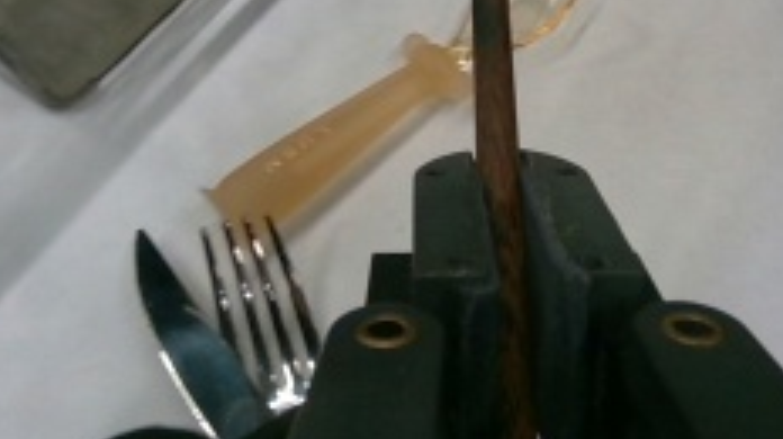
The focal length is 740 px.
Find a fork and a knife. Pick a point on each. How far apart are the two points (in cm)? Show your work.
Fork: at (264, 308), depth ≈ 18.6 cm
Knife: at (224, 403), depth ≈ 16.8 cm
Difference in the image plane ≈ 1.9 cm
Depth difference = 18.6 − 16.8 = 1.8 cm
Distance = √(difference in the image plane² + depth difference²) = √(1.9² + 1.8²) = 2.6 cm
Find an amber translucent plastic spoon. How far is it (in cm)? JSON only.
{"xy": [285, 177], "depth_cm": 19.1}
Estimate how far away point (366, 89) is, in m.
0.20
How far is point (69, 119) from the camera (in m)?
0.21
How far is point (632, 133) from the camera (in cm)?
20.8
